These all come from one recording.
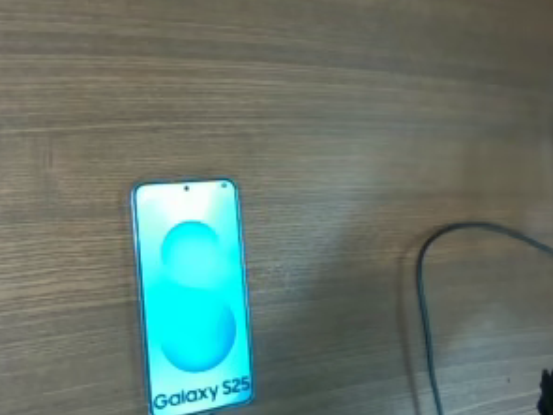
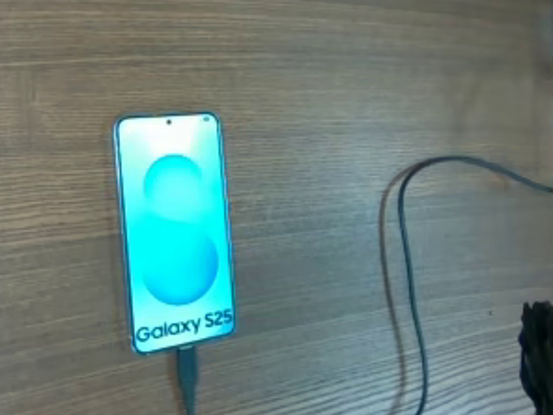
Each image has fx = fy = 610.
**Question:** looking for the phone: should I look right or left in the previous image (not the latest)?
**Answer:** left

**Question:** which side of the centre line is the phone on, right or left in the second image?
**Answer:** left

